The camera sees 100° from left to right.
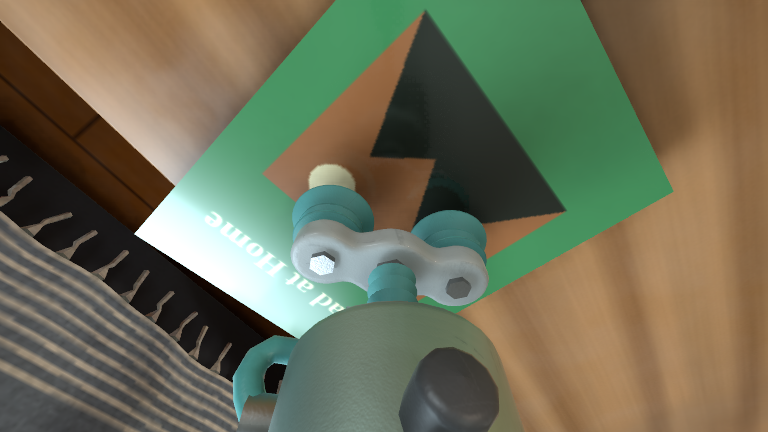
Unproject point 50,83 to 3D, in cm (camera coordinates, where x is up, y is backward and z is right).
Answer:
(23.1, -56.6, -58.2)

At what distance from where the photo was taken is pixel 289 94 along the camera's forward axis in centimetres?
12.0

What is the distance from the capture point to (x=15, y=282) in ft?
1.453

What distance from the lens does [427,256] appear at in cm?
11.0

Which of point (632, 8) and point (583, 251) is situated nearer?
point (632, 8)

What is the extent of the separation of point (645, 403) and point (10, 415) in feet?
2.229

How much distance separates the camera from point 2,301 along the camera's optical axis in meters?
0.424

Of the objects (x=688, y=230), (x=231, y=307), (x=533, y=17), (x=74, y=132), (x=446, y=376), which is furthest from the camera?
(x=231, y=307)

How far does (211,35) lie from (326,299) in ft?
0.432

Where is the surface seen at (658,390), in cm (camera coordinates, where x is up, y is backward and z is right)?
(-13.7, -25.5, 21.6)

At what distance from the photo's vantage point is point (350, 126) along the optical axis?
0.126m

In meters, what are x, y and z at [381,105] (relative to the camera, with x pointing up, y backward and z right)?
(0.042, -0.122, -0.001)

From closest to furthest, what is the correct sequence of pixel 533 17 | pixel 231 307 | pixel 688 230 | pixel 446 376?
pixel 446 376 → pixel 533 17 → pixel 688 230 → pixel 231 307

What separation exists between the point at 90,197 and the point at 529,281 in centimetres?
86.2

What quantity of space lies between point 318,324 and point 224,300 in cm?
88.9

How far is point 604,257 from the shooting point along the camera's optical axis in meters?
0.187

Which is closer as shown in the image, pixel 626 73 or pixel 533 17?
pixel 533 17

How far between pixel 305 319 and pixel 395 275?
0.343 feet

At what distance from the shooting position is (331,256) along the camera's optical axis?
0.354ft

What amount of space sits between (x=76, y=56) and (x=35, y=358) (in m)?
0.506

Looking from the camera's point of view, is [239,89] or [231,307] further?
[231,307]

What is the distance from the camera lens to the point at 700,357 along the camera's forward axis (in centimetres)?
23.3

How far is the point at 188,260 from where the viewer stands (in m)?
0.162
